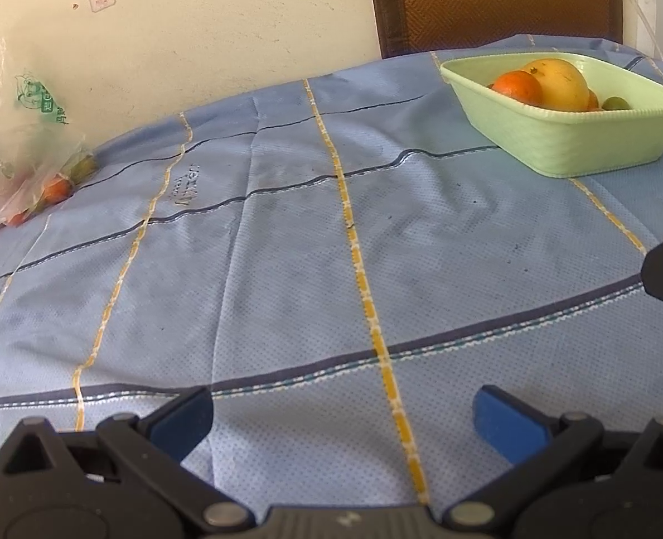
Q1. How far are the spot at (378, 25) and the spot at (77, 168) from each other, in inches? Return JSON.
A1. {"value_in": 16.5}

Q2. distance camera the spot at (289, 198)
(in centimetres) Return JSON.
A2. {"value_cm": 28.7}

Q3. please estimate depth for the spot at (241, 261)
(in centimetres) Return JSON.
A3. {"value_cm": 24.2}

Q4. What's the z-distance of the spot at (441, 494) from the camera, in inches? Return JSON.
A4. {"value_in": 4.9}

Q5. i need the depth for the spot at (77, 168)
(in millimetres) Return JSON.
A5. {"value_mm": 458}

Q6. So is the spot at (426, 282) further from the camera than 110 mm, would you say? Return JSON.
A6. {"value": true}

